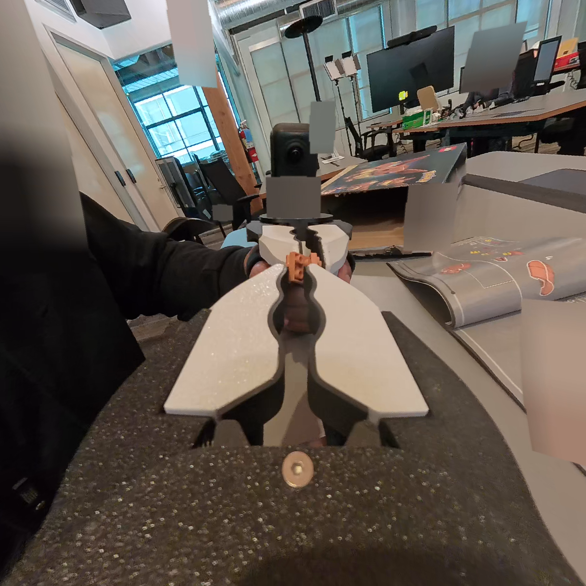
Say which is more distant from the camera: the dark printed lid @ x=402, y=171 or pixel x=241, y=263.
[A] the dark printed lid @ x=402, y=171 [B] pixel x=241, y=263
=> [A]
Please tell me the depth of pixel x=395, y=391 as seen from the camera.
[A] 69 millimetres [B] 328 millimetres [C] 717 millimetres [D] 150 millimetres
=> [A]
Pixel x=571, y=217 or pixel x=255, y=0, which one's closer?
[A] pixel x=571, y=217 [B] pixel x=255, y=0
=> [A]
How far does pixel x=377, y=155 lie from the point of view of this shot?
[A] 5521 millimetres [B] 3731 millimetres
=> [B]
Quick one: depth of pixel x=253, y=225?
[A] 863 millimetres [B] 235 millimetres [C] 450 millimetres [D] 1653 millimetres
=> [B]
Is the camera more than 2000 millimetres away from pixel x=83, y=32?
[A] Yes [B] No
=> [A]
